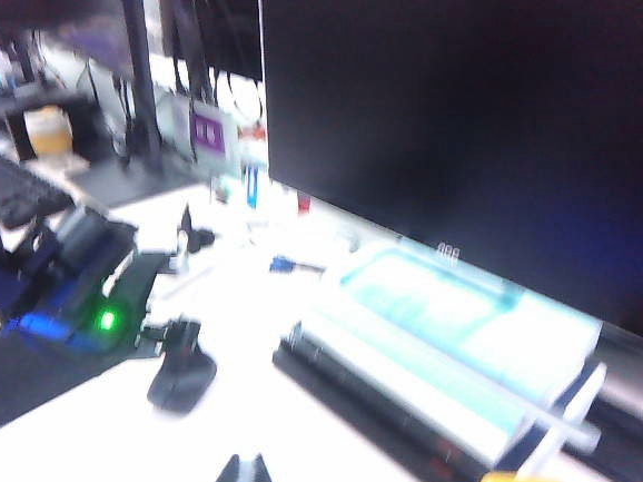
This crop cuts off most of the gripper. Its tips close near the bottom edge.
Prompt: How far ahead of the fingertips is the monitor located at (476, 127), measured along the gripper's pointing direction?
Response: The remaining forward travel before the fingers are even with the monitor located at (476, 127) is 35 cm.

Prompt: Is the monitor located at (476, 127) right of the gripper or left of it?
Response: To grasp the monitor located at (476, 127), the jaws have to slide right.

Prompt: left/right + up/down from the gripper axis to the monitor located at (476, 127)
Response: The alignment correction needed for the monitor located at (476, 127) in gripper coordinates is 15 cm right and 4 cm down.

